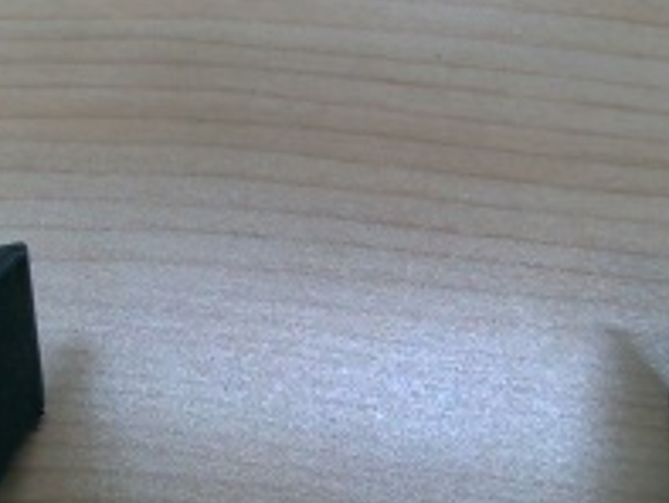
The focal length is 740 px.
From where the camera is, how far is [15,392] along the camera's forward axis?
79 millimetres

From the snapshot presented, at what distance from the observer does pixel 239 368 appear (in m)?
0.102

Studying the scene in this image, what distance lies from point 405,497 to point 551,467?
0.020 m

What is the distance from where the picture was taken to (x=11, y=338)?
0.259 feet

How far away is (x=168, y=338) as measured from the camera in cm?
10.4

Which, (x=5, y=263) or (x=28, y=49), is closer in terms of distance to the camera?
(x=5, y=263)

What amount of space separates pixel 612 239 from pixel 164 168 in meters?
0.070

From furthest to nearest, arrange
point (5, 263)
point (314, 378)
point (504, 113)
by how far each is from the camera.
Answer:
point (504, 113) → point (314, 378) → point (5, 263)

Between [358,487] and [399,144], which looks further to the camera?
[399,144]

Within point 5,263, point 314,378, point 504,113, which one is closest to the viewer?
point 5,263

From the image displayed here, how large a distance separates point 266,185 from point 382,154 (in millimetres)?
19

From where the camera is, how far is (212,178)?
116mm

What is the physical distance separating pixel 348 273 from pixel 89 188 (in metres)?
0.043

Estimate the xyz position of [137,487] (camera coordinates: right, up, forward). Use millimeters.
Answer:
(-25, -30, 94)

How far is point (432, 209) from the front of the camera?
115mm

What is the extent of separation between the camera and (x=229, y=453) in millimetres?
97

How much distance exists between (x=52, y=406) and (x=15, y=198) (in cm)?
3.4

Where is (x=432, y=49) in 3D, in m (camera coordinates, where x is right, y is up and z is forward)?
(0.017, 0.036, 0.130)

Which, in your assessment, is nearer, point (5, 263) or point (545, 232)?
point (5, 263)

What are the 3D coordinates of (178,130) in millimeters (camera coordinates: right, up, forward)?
(-26, 20, 120)

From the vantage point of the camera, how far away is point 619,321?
0.109 m

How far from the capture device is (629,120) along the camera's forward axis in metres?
0.125
